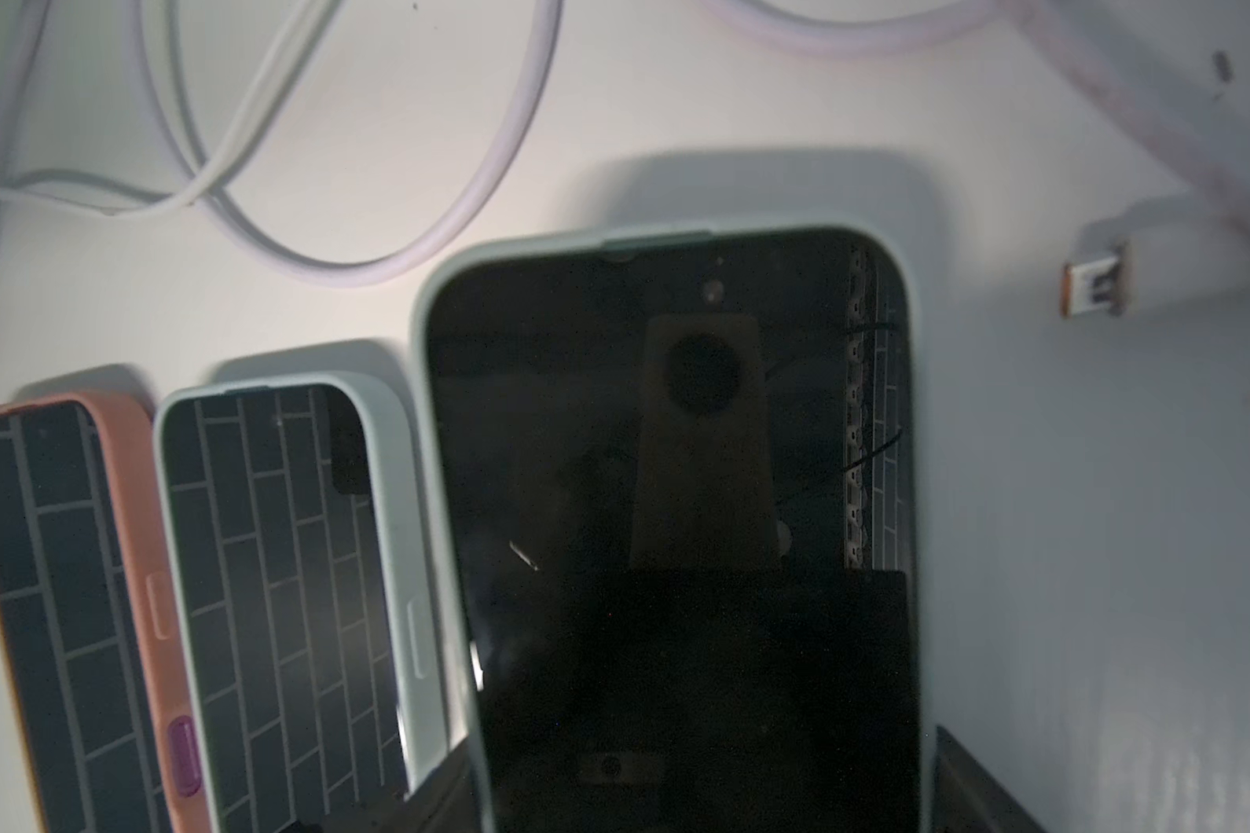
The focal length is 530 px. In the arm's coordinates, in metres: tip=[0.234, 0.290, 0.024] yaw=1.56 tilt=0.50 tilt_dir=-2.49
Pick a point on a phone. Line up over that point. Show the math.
Phone: at (98, 664)
Where the gripper would land: (711, 714)
Offset right in the image ≈ -0.177 m
Offset up in the image ≈ -0.013 m (as if seen from straight overhead; perspective puts the point's pixel above the landing spot)
Image right, in the arm's axes = (cos(yaw), sin(yaw)) = (cos(1.56), sin(1.56)) = (0.011, 1.000)
Image up, in the arm's axes = (-sin(yaw), cos(yaw)) = (-1.000, 0.011)
Move = offset right * image right + offset up * image up = -0.177 * (0.011, 1.000) + (-0.013) * (-1.000, 0.011) = (0.011, -0.177) m
New position = tip + move = (0.234, 0.290) + (0.011, -0.177) = (0.245, 0.113) m
Length of the move = sqrt(0.011^2 + (-0.177)^2) = 0.177 m
Already lined up (within 0.02 m)? 0.177 >= 0.02, so no
